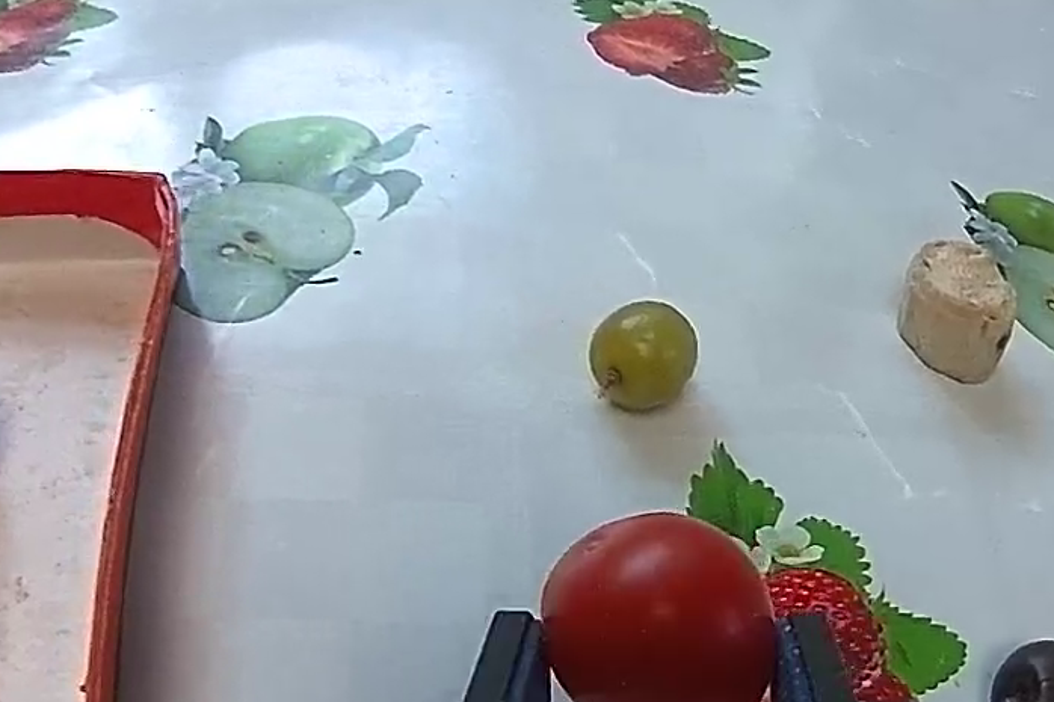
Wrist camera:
Input: If the gripper ignored the item closer to the image's bottom edge, which of the green fruit at (639, 358) or the red tomato at (656, 610) would it pick?
Output: The green fruit
Input: Assuming identical actual sizes, which would cover more pixels: the red tomato at (656, 610) or the green fruit at (639, 358)?
Output: The red tomato
Input: In a camera coordinate system whose z axis points into the scene, would the red tomato at (656, 610) sit at a higher z than the green fruit at (639, 358)?
Output: No
